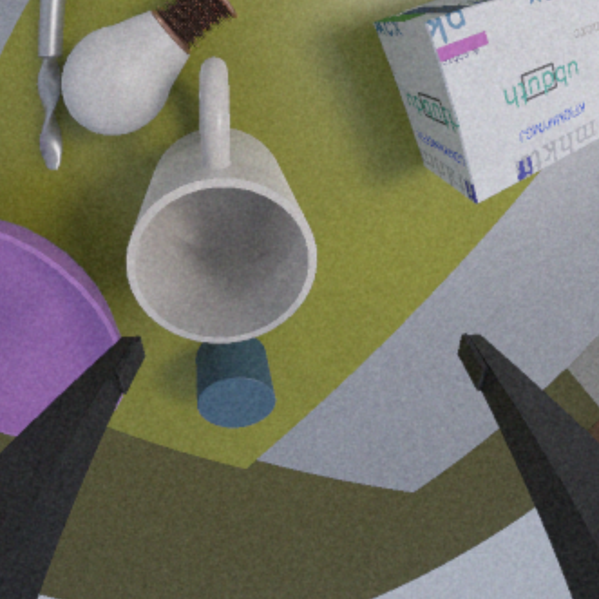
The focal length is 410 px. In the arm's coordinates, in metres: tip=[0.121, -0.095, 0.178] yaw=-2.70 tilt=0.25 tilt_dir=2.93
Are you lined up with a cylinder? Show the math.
Cylinder: pixel (234, 382)
Spot straight below the gripper: (257, 198)
Error right in the image ≈ -0.024 m
Error up in the image ≈ -0.093 m
Image right, in the arm's axes = (cos(yaw), sin(yaw)) = (cos(-2.70), sin(-2.70)) = (-0.904, -0.427)
Image up, in the arm's axes = (-sin(yaw), cos(yaw)) = (0.427, -0.904)
Move = error right × image right + error up × image up = -0.024 × (-0.904, -0.427) + (-0.093) × (0.427, -0.904) = (-0.018, 0.094) m
Target = tip + move = (0.121, -0.095) + (-0.018, 0.094) = (0.103, -0.001) m
Distance to move = √((-0.018)² + 0.094²) = 0.096 m
Lined up (within 0.02 m)? 0.096 ≥ 0.02, so no
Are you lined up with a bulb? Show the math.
Bulb: pixel (138, 60)
Spot straight below the gripper: (257, 198)
Error right in the image ≈ -0.046 m
Error up in the image ≈ 0.077 m
Image right, in the arm's axes = (cos(yaw), sin(yaw)) = (cos(-2.70), sin(-2.70)) = (-0.904, -0.427)
Image up, in the arm's axes = (-sin(yaw), cos(yaw)) = (0.427, -0.904)
Move = error right × image right + error up × image up = -0.046 × (-0.904, -0.427) + 0.077 × (0.427, -0.904) = (0.074, -0.050) m
Target = tip + move = (0.121, -0.095) + (0.074, -0.050) = (0.195, -0.145) m
Distance to move = √(0.074² + (-0.050)²) = 0.089 m
Lined up (within 0.02 m)? 0.089 ≥ 0.02, so no
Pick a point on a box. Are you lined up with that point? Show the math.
Box: pixel (529, 67)
Spot straight below the gripper: (257, 198)
Error right in the image ≈ 0.114 m
Error up in the image ≈ 0.078 m
Image right, in the arm's axes = (cos(yaw), sin(yaw)) = (cos(-2.70), sin(-2.70)) = (-0.904, -0.427)
Image up, in the arm's axes = (-sin(yaw), cos(yaw)) = (0.427, -0.904)
Move = error right × image right + error up × image up = 0.114 × (-0.904, -0.427) + 0.078 × (0.427, -0.904) = (-0.070, -0.119) m
Target = tip + move = (0.121, -0.095) + (-0.070, -0.119) = (0.051, -0.214) m
Distance to move = √((-0.070)² + (-0.119)²) = 0.138 m
Lined up (within 0.02 m)? 0.138 ≥ 0.02, so no
